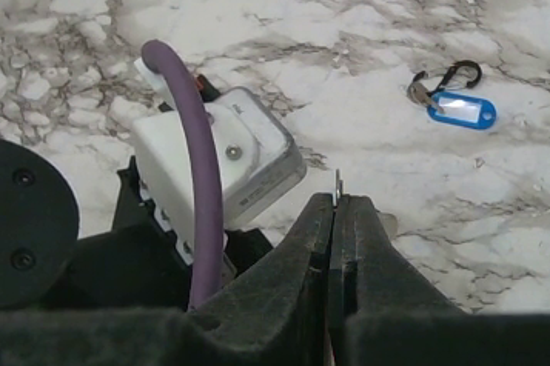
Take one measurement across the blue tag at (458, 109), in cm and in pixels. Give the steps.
Physical size ≈ 4.3 cm
Opposite edges: (436, 105), (496, 117)
Size in the image = √((496 - 436)² + (117 - 105)²) = 61 px
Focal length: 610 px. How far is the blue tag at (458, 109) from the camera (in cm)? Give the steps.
Depth = focal length × physical size / size in the image = 610 × 4.3 / 61 = 43.0 cm
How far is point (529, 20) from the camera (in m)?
0.468
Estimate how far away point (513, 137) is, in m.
0.414
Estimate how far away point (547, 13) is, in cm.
46.9
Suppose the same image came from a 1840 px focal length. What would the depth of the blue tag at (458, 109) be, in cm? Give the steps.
Depth = focal length × physical size / size in the image = 1840 × 4.3 / 61 = 129.7 cm
